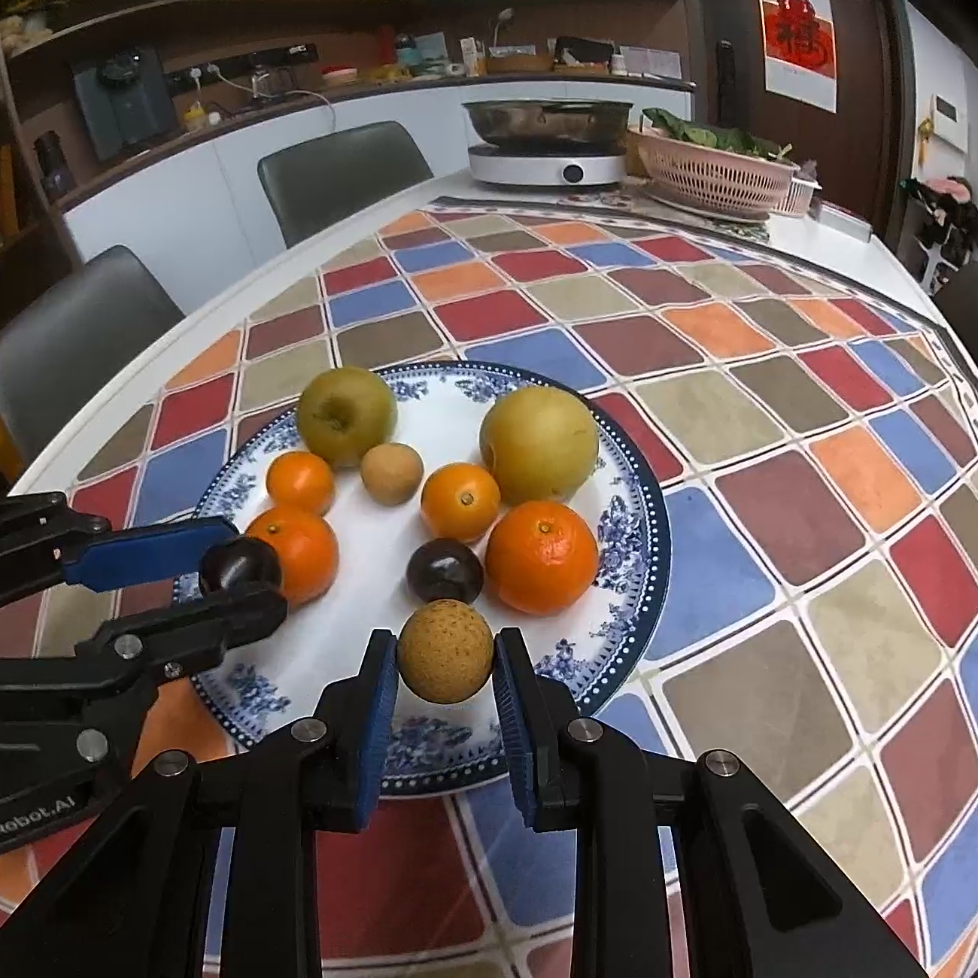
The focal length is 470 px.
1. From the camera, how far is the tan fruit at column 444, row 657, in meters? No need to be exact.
0.11 m
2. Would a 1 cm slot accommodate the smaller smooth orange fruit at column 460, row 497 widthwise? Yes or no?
No
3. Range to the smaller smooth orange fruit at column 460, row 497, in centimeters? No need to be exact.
17 cm
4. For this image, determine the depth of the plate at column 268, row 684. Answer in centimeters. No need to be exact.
16 cm
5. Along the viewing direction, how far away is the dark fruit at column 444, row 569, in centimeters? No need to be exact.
16 cm
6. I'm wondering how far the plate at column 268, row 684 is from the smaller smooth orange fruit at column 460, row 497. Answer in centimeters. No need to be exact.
10 cm
